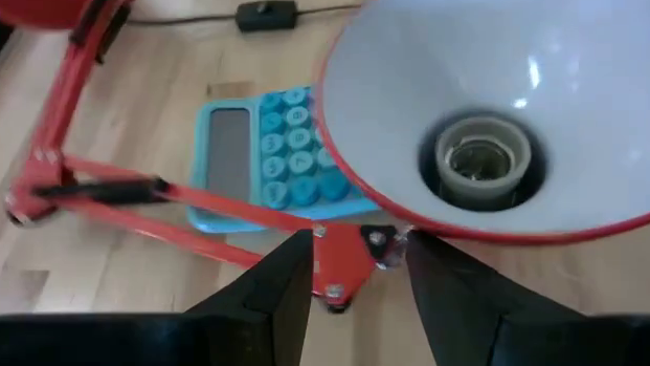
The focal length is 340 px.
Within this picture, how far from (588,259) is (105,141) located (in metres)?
0.386

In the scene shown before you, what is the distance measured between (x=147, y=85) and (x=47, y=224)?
0.152 meters

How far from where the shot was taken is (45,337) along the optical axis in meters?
0.036

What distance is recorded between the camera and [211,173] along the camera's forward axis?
251mm

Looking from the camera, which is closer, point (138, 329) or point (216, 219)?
point (138, 329)

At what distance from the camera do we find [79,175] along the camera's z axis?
0.828 ft

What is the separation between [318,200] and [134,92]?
23.5 cm

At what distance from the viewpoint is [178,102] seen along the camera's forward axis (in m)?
0.318

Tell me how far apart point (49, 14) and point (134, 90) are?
0.325ft

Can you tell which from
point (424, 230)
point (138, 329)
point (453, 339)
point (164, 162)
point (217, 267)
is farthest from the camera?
point (164, 162)

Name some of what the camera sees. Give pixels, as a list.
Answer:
- lamp shade (494, 117)

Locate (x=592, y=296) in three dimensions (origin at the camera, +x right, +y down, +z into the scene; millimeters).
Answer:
(151, 64, 186)

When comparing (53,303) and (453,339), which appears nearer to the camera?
(453,339)

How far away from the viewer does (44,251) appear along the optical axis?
0.270 m

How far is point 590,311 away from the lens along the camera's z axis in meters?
0.183

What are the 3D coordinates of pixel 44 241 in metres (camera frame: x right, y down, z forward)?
(-0.226, 0.047, 0.274)

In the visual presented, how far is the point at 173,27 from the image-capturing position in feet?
1.222

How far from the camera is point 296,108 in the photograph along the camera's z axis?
0.256m
